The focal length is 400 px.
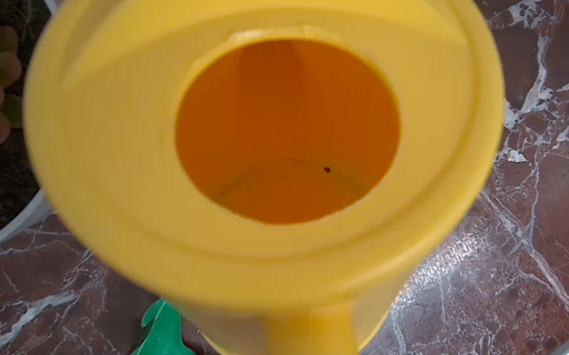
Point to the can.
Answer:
[263, 108]

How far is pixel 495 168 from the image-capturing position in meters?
0.31

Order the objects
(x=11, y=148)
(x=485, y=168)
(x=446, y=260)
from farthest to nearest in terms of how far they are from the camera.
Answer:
(x=446, y=260), (x=11, y=148), (x=485, y=168)

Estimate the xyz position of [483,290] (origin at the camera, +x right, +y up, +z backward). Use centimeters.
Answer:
(15.9, -8.4, -30.8)

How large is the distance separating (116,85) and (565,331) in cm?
38.2

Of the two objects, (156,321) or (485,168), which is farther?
(156,321)

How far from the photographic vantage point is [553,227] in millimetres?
314

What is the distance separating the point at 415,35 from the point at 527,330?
12.85 inches

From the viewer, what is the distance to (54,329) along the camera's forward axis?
27.8cm

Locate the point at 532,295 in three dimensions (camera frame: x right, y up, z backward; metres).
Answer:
(0.204, -0.091, -0.312)

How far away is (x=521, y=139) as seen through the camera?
0.31m

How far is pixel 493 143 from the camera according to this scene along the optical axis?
6.6cm

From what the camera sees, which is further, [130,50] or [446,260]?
[446,260]

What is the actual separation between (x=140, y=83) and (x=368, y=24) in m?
0.04

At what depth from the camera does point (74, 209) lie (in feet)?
0.22

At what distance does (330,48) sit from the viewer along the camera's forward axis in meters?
0.08

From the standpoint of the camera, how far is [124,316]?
282 millimetres

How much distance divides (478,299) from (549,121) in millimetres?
150
